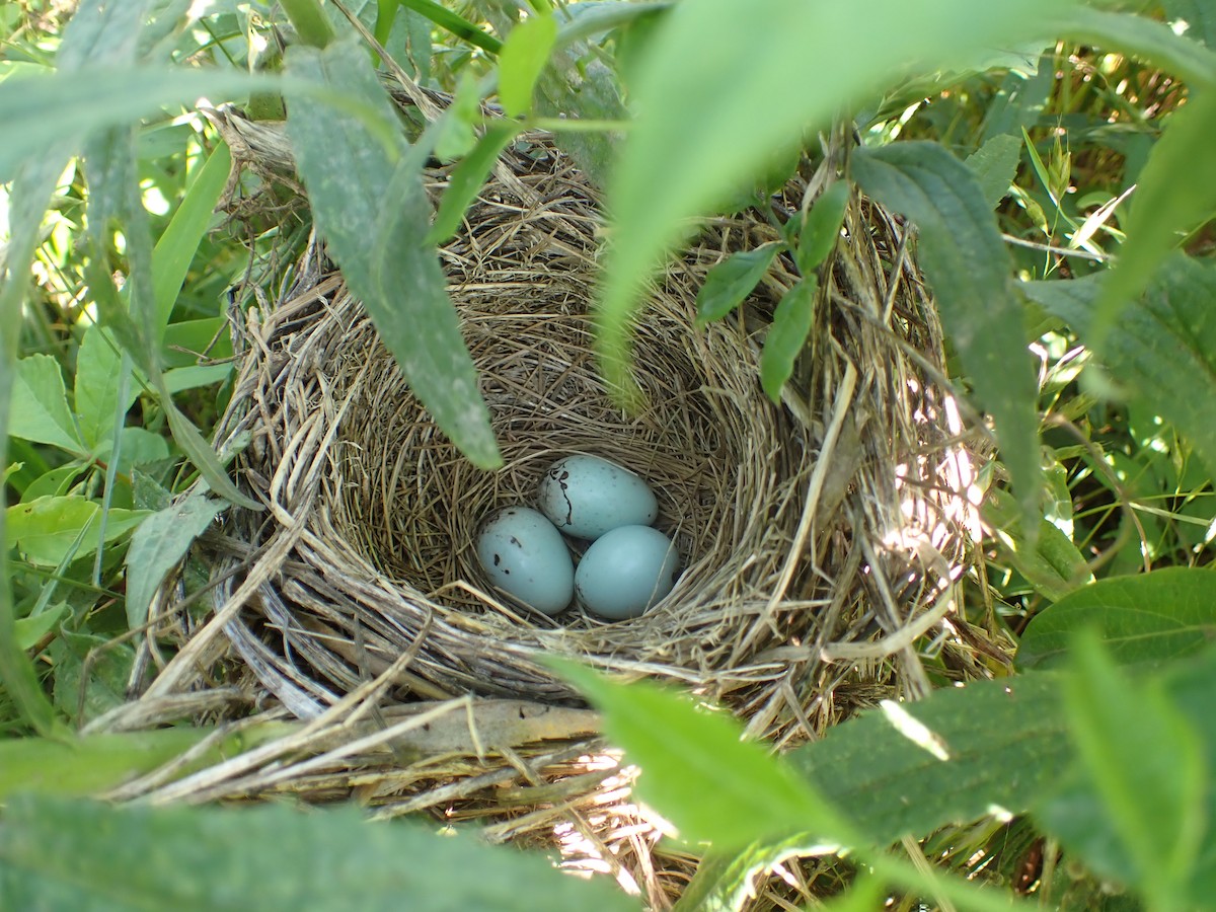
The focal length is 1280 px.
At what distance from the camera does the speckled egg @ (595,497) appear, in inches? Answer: Roughly 10.0 in.
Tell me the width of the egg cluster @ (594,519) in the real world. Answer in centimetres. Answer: The egg cluster @ (594,519): about 3.8 cm.
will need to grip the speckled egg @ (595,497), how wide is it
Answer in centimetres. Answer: Close to 1.6 cm.
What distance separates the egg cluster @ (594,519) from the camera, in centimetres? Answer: I'd estimate 25.6 cm.
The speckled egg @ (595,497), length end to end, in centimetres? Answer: around 2.4 cm
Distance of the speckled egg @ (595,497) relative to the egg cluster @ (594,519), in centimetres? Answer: It's about 0.5 cm.
